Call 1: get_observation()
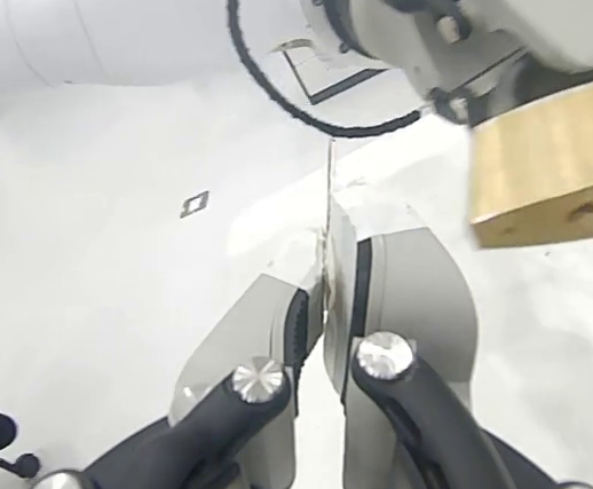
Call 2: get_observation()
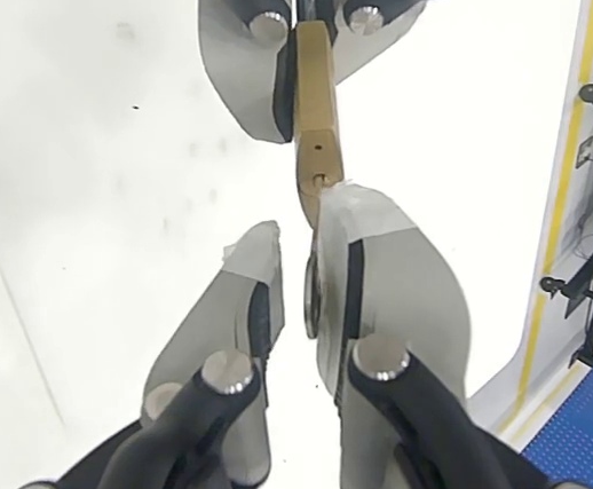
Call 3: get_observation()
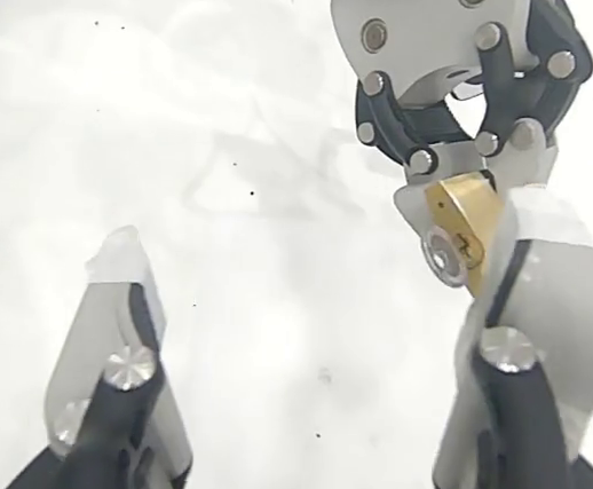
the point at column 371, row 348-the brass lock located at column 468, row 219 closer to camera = brass lock located at column 468, row 219
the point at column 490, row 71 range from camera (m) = 0.17
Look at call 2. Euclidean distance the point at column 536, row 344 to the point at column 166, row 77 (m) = 3.10
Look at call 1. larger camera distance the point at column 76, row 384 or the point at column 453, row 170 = point at column 76, row 384
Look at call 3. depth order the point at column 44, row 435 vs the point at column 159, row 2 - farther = point at column 159, row 2
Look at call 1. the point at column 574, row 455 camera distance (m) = 0.25
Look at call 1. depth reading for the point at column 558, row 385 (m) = 0.27
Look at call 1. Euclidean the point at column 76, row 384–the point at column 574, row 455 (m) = 2.05
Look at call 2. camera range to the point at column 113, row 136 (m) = 0.24
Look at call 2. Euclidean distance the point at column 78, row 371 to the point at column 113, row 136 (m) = 0.13
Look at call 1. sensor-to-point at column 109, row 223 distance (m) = 2.82
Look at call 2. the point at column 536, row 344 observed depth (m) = 2.95
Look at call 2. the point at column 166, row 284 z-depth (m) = 0.30
